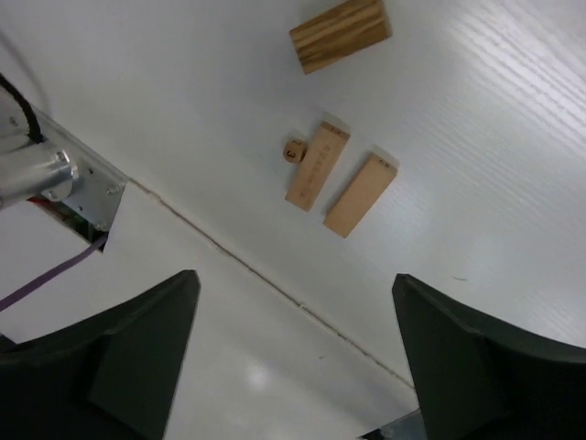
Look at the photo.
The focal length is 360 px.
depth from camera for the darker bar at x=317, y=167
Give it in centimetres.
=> The depth of the darker bar at x=317, y=167 is 29.4 cm.
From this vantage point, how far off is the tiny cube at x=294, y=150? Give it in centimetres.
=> The camera is separated from the tiny cube at x=294, y=150 by 29.1 cm.
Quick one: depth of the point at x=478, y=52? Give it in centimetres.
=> Looking through the camera, the point at x=478, y=52 is about 23.2 cm away.
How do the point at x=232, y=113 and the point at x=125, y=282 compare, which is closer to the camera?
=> Comparing the point at x=232, y=113 and the point at x=125, y=282, the smaller distance from the camera belongs to the point at x=232, y=113.
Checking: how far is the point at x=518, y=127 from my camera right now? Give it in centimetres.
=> From the lens, the point at x=518, y=127 is about 24.6 cm away.
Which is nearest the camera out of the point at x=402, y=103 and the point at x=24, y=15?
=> Measured from the camera, the closer of the point at x=402, y=103 and the point at x=24, y=15 is the point at x=402, y=103.
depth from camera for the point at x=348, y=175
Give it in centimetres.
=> The distance from the camera to the point at x=348, y=175 is 30.3 cm.
